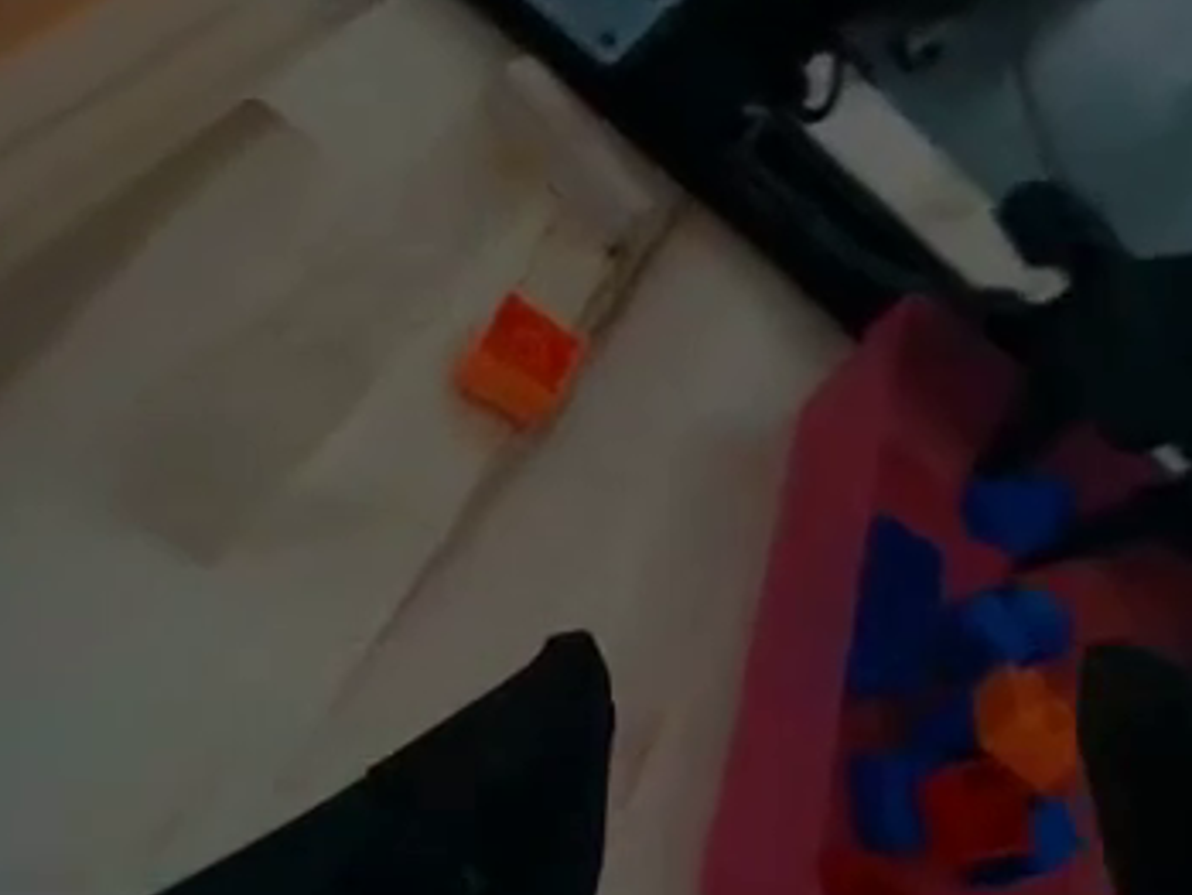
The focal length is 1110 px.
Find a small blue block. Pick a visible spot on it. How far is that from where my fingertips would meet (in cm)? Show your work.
Where the fingertips would meet: at (858, 698), depth: about 11.0 cm
Small blue block: at (1016, 510), depth: about 40.9 cm
Forward = object depth - fingertip depth = 40.9 - 11.0 = 29.9 cm
Right of the fingertips: about 8.6 cm
Down from the fingertips: about -1.7 cm
Total distance = sqrt(forward^2 + right^2 + down^2) = sqrt(29.9^2 + 8.6^2 + (-1.7)^2) = 31.2 cm
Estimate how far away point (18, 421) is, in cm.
28.7
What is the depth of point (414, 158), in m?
0.41
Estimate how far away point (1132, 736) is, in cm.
9.3
